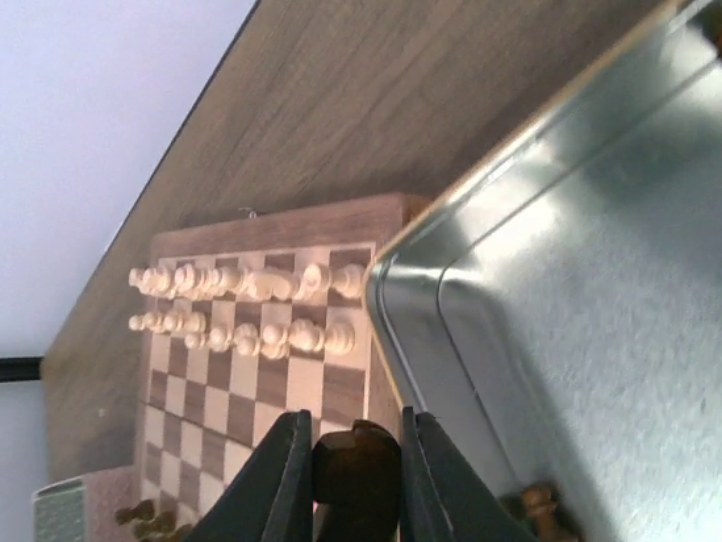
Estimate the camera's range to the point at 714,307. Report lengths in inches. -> 6.9 inches
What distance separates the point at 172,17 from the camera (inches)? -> 16.5 inches
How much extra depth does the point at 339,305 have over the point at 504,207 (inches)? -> 2.2 inches
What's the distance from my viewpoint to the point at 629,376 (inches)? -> 7.5 inches
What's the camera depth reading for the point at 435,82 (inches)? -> 10.5 inches
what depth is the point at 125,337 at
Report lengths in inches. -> 21.0 inches
